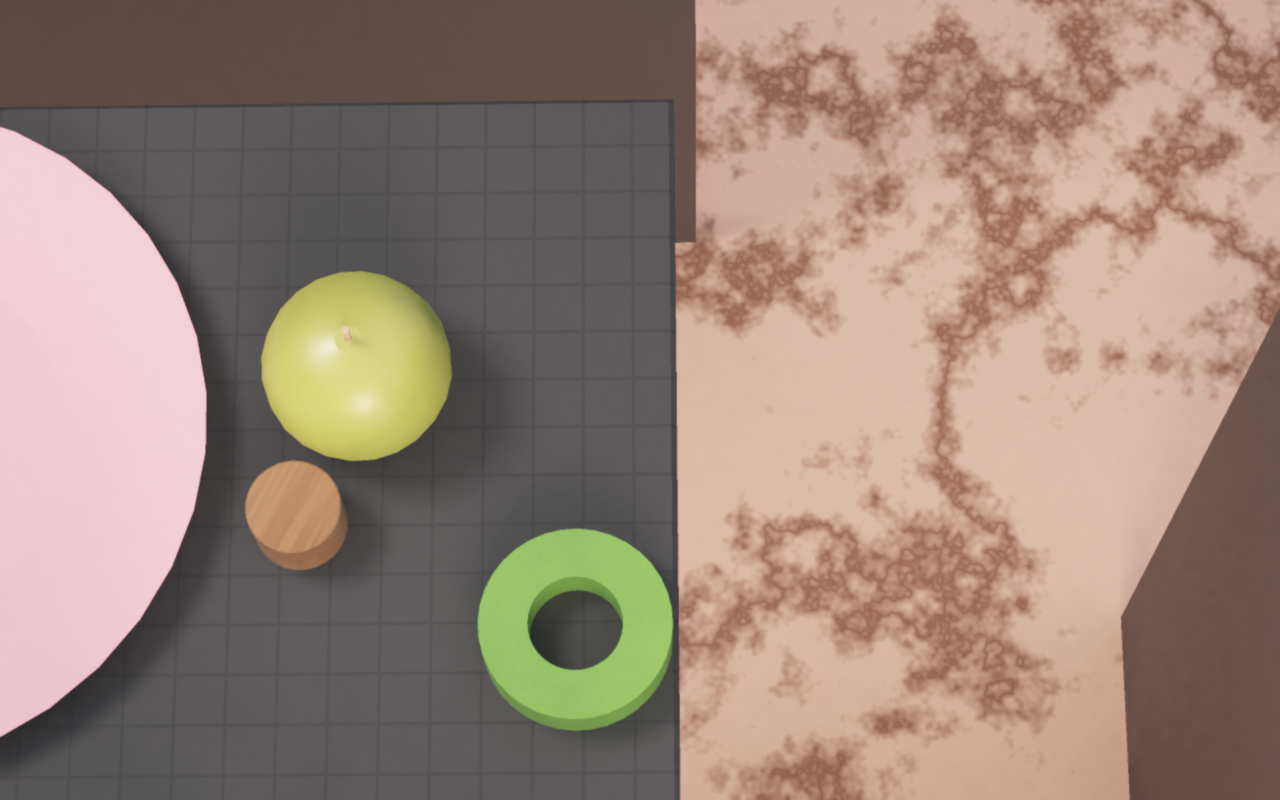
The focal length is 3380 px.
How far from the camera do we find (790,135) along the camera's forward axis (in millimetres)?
2102

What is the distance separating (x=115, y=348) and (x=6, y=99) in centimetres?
72.5

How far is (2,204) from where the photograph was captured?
1.179 m

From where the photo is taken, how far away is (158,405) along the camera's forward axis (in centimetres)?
115.4

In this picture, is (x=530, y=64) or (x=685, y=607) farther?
(x=685, y=607)

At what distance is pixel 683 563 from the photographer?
2.022 meters

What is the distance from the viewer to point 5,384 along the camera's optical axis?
1.168 m

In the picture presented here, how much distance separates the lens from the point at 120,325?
1165mm

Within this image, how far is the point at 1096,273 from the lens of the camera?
6.797 feet

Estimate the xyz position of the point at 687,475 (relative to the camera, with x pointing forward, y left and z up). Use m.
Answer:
(2.038, -0.029, -0.046)

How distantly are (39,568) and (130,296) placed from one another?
0.325 ft

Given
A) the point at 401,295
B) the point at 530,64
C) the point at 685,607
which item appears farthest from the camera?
the point at 685,607

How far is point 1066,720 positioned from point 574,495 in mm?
891

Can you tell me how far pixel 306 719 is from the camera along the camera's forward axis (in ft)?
3.727

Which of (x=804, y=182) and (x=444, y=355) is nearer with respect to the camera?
(x=444, y=355)

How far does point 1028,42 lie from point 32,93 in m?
0.638

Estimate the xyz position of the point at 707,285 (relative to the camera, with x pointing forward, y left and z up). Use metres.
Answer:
(2.074, -0.041, 0.070)
